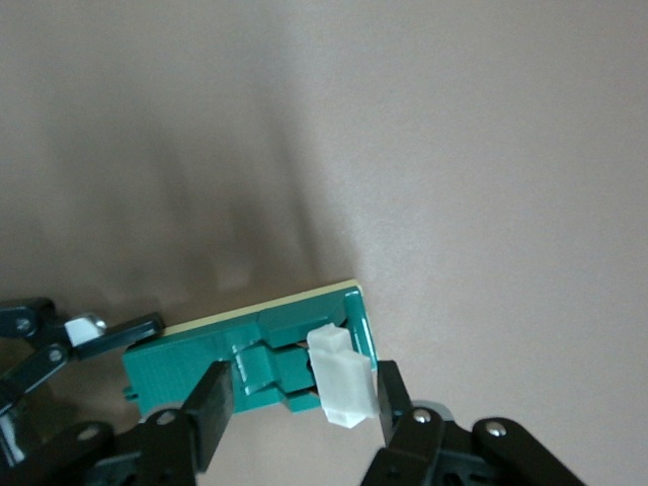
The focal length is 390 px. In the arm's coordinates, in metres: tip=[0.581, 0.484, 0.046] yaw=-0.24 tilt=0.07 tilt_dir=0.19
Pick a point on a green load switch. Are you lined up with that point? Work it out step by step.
Green load switch: pixel (261, 338)
Where the gripper would land: (300, 378)
Gap right in the image ≈ -0.019 m
Gap up in the image ≈ 0.013 m
Image right, in the arm's axes = (cos(yaw), sin(yaw)) = (cos(-0.24), sin(-0.24)) = (0.971, -0.238)
Image up, in the arm's axes = (-sin(yaw), cos(yaw)) = (0.238, 0.971)
Move = gap right × image right + gap up × image up = -0.019 × (0.971, -0.238) + 0.013 × (0.238, 0.971) = (-0.015, 0.017) m
Goal = tip + move = (0.581, 0.484) + (-0.015, 0.017) = (0.566, 0.501) m
Distance to move = √((-0.015)² + 0.017²) = 0.023 m
Lined up (within 0.02 m)? 0.023 ≥ 0.02, so no
